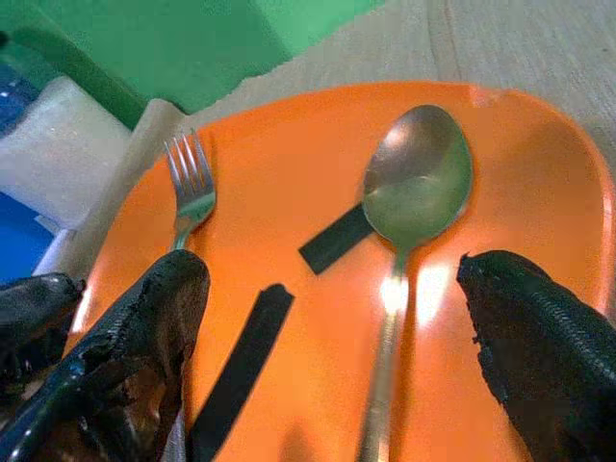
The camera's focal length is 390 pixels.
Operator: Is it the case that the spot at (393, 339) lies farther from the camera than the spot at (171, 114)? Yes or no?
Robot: No.
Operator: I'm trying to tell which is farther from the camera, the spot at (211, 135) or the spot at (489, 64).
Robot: The spot at (211, 135).
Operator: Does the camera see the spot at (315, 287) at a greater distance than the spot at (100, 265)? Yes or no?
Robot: No.
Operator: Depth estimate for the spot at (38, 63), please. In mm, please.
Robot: Approximately 337 millimetres.
